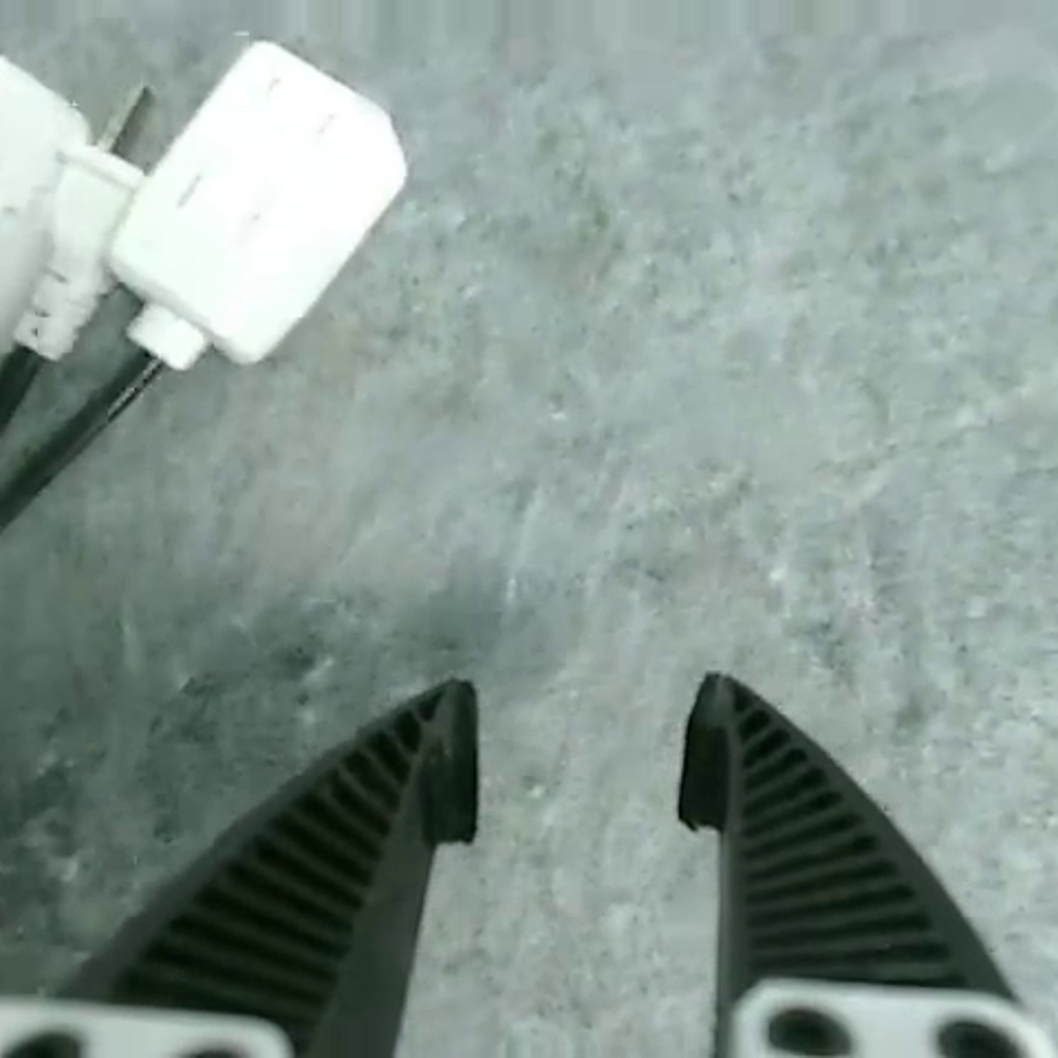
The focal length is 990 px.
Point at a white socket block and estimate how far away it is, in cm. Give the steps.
Position in the image: (258, 199)
Opposite edges: (175, 314), (346, 87)
Apparent span = sqrt((346 - 175)^2 + (314 - 87)^2) = 284 px
Physical span ≈ 4.8 cm
Depth = focal length * physical span / apparent span = 990 * 4.8 / 284 = 16.7 cm
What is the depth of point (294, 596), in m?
0.179
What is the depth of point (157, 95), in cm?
19.3
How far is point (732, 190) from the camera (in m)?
0.181
